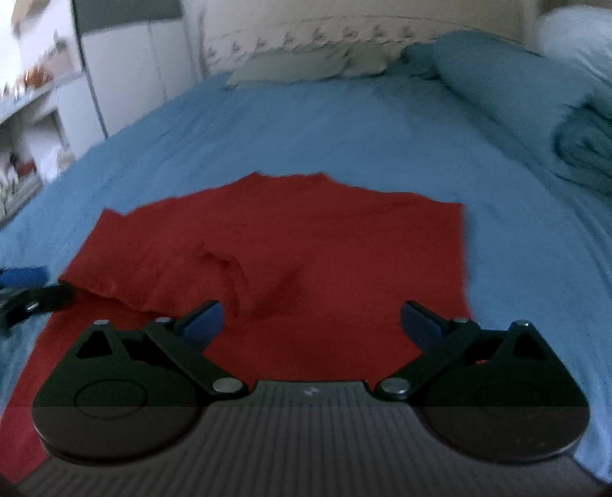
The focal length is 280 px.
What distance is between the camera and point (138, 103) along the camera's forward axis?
115.5 cm

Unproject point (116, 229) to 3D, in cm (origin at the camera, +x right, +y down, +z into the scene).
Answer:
(-30.4, -4.0, 36.6)

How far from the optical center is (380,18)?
3.328 feet

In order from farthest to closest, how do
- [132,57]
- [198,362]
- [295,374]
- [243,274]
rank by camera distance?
[132,57], [243,274], [295,374], [198,362]

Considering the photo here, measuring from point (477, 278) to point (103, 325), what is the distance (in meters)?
0.31

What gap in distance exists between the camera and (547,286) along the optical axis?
0.786 feet

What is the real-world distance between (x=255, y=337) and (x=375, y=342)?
0.10m

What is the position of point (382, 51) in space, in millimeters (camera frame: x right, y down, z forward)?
(344, -998, 1110)

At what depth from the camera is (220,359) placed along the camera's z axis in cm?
20.7

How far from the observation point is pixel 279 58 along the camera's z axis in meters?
1.14

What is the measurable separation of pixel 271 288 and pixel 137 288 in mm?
153

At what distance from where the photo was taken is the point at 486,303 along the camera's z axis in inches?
9.38

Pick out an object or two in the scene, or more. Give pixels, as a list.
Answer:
- blue bedsheet (344, 126)

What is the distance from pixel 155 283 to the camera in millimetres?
273

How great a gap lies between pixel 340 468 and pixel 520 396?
1.74 inches

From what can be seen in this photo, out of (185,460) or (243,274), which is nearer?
(185,460)

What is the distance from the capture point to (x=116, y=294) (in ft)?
0.85

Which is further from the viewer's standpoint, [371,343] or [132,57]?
[132,57]
